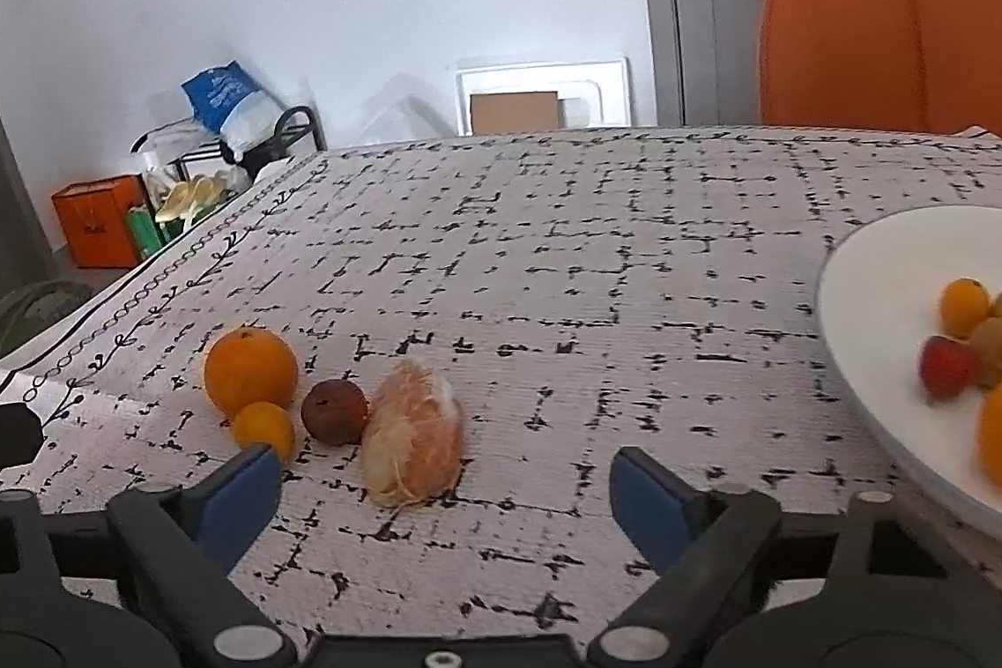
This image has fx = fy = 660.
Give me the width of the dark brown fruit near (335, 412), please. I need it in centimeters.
2.7 cm
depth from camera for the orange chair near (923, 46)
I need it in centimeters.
59.1 cm
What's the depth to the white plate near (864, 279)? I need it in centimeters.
22.9 cm
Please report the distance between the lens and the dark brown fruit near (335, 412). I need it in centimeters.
24.5 cm
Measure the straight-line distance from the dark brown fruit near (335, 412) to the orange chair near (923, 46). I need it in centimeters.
78.7 cm
